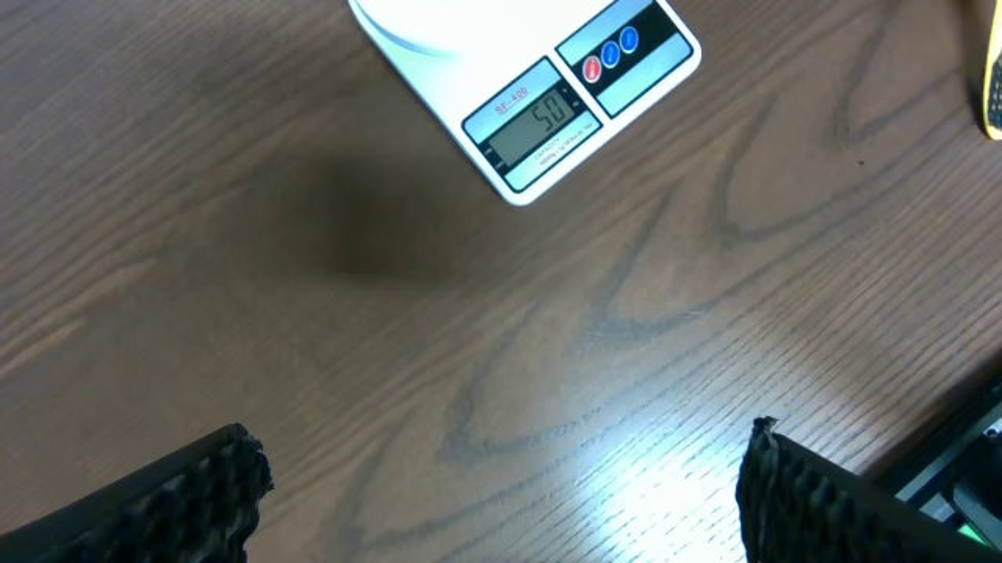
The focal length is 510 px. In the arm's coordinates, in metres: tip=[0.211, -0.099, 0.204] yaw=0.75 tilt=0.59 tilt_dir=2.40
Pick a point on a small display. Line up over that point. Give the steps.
Small display: at (539, 121)
Spot straight below the gripper: (522, 384)
Error right in the image ≈ 0.010 m
Error up in the image ≈ 0.156 m
Image right, in the arm's axes = (cos(yaw), sin(yaw)) = (cos(0.75), sin(0.75)) = (0.732, 0.682)
Image up, in the arm's axes = (-sin(yaw), cos(yaw)) = (-0.682, 0.732)
Move = error right × image right + error up × image up = 0.010 × (0.732, 0.682) + 0.156 × (-0.682, 0.732) = (-0.099, 0.121) m
Goal = tip + move = (0.211, -0.099) + (-0.099, 0.121) = (0.112, 0.022) m
Distance to move = √((-0.099)² + 0.121²) = 0.156 m
Lined up before moving (within 0.02 m)? 0.156 ≥ 0.02, so no
